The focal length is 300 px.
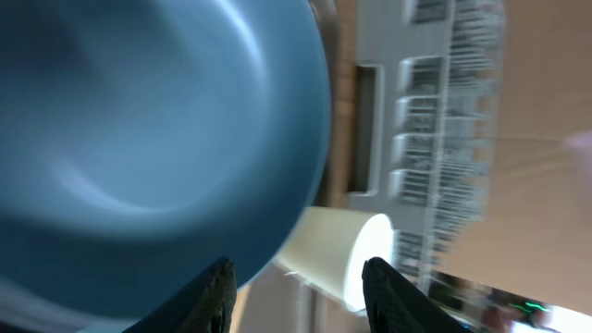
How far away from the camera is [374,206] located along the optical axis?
0.356m

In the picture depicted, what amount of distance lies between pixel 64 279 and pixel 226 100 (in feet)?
0.444

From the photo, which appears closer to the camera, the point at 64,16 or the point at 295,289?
the point at 64,16

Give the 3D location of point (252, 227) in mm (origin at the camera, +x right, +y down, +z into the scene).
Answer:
(-31, 40, 203)

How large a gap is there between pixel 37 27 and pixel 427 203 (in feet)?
1.087

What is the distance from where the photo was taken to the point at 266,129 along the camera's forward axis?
0.229m

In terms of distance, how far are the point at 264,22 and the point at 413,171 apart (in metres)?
0.221

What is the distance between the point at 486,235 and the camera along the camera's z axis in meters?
0.803

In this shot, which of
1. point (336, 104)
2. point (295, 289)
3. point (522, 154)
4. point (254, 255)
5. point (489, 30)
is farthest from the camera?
point (522, 154)

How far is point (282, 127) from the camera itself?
227mm

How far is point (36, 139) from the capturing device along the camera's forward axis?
130 millimetres

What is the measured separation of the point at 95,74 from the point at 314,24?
0.132m

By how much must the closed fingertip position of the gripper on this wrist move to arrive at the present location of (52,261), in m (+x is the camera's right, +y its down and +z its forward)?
(-0.099, 0.004, 0.025)

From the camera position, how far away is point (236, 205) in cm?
21.1

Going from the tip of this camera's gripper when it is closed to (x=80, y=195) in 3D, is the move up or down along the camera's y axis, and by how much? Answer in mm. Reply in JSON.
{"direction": "up", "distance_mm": 20}

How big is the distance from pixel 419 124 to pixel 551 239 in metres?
0.662

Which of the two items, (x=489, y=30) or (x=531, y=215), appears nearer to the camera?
(x=489, y=30)

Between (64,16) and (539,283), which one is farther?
(539,283)

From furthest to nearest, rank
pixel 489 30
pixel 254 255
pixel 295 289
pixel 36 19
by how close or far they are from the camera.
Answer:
pixel 489 30, pixel 295 289, pixel 254 255, pixel 36 19

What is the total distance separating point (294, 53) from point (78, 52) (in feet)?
0.410

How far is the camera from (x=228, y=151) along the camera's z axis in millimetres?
216

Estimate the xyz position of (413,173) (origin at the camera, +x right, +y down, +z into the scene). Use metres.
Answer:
(0.125, 0.007, 0.328)

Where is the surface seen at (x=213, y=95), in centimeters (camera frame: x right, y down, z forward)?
(-5.7, -4.8, 20.0)

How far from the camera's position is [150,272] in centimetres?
15.5

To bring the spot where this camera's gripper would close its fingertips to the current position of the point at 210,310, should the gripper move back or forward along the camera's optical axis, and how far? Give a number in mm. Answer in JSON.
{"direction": "back", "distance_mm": 22}

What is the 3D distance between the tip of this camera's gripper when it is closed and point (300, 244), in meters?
0.152

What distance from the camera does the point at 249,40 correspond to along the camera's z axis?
0.667ft
